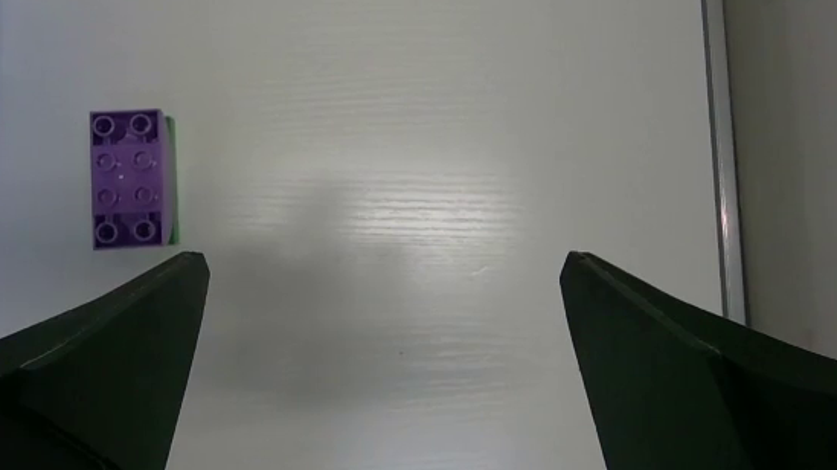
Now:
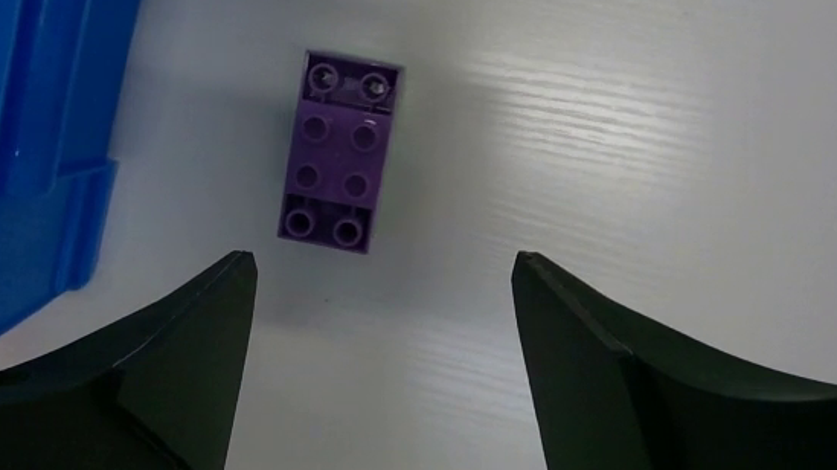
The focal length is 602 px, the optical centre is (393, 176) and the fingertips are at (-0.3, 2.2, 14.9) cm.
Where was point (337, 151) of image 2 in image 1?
[124, 173]
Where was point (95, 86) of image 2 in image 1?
out of view
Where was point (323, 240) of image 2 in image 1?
[127, 241]
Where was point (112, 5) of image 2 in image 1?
out of view
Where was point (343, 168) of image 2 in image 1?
[131, 184]
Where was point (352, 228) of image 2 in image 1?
[147, 226]
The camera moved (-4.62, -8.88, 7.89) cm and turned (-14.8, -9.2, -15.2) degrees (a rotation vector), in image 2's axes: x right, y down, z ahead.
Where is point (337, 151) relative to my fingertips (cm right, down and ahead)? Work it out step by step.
Same point in image 1: (124, 173)
Lens distortion: small
Corrected for the turn = (124, 173) rotated by (14.8, 9.2, 15.2) degrees = (253, -39)
Shift in y = -39 - 151 = -190 px
Pixels from centre = -39 - 176 = -215 px
Depth = (focal length × move down - pixels from centre × move ahead) / shift = (602 × (-8.88) - (-215) × 7.89) / (-190) = (-5345.76 - (-1696.35)) / (-190) = -3649.41 / (-190) = 19.2 cm
Right of the camera = (x - centre x) × depth / focal length = (337 - 393) × 19.2 / 602 = -1.8 cm
Down from the camera = (y - centre y) × depth / focal length = (151 - 176) × 19.2 / 602 = -0.8 cm
From the fingertips = (right, down, depth) - fingertips = (-1.8, -0.8, 19.2) - (-0.3, 2.2, 14.9) = (-1.5, -3.0, 4.3) cm
Between the fingers? no
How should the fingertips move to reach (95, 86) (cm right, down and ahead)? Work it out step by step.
Same point in image 1: out of view, so can't triangulate
Estimated depth ≈ 19.9 cm
Right of the camera ≈ -10.0 cm
Down from the camera ≈ -3.0 cm
From the fingertips = (right, down, depth) - fingertips = (-10.0, -3.0, 19.9) - (-0.3, 2.2, 14.9) = (-9.7, -5.2, 5.0) cm
Between the fingers? no
